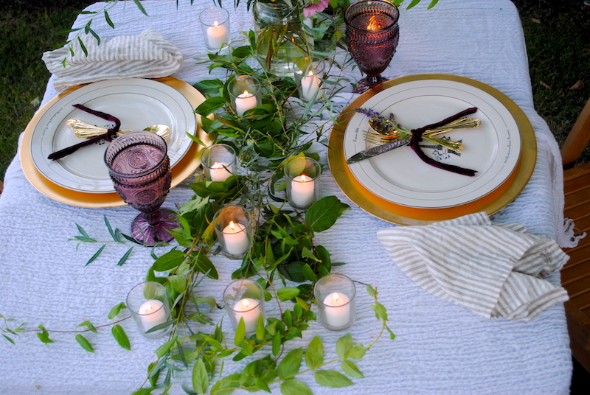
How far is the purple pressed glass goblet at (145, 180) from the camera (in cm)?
78.6
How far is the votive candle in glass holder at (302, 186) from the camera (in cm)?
80.2
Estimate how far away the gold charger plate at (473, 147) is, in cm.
81.7
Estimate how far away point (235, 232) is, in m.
0.75
